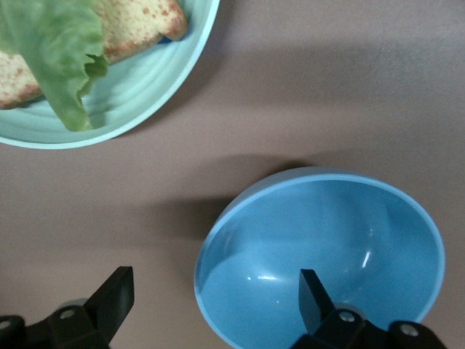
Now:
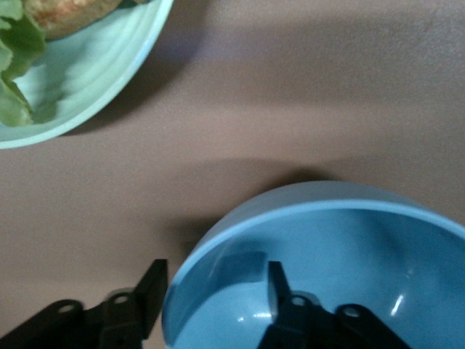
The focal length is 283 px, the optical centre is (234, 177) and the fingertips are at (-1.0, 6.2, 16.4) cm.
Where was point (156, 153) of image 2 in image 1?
[178, 152]
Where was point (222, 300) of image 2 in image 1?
[234, 264]
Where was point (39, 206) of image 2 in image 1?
[77, 199]
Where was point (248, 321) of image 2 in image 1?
[253, 280]
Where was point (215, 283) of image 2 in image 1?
[228, 250]
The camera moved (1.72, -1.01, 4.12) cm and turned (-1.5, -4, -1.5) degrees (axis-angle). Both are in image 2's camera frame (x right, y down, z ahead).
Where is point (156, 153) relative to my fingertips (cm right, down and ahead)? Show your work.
In image 1: (178, 152)
Lens distortion: small
With the camera's turn undone = (178, 152) rotated by (1.5, 4, 1.5) degrees = (199, 144)
Shift in x = 199 − 156 = 43 px
Pixels from centre = 199 − 234 = -35 px
Depth = (focal length × move right − pixels from centre × move ahead) / shift = (283 × 1.72 − (-35) × 4.12) / 43 = (486.76 − (-144.2)) / 43 = 630.96 / 43 = 14.7 cm
Right of the camera = (x − centre x) × depth / focal length = (156 − 234) × 14.7 / 283 = -4.1 cm
Down from the camera = (y − centre y) × depth / focal length = (153 − 177) × 14.7 / 283 = -1.2 cm
From the fingertips = (right, down, depth) − fingertips = (-4.1, -1.2, 14.7) − (-1.0, 6.2, 16.4) = (-3.1, -7.4, -1.7) cm
Between the fingers? no
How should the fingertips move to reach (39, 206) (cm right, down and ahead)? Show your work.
In image 1: (77, 199)
Lens distortion: small
With the camera's turn undone = (77, 199) rotated by (1.5, 4, 1.5) degrees = (102, 187)
Shift in x = 102 − 39 = 63 px
Pixels from centre = 102 − 234 = -132 px
Depth = (focal length × move right − pixels from centre × move ahead) / shift = (283 × 1.72 − (-132) × 4.12) / 63 = (486.76 − (-543.84)) / 63 = 1030.6 / 63 = 16.4 cm
Right of the camera ≈ -11.5 cm
Down from the camera ≈ 1.7 cm
From the fingertips = (right, down, depth) − fingertips = (-11.5, 1.7, 16.4) − (-1.0, 6.2, 16.4) = (-10.5, -4.5, 0.0) cm
Between the fingers? no
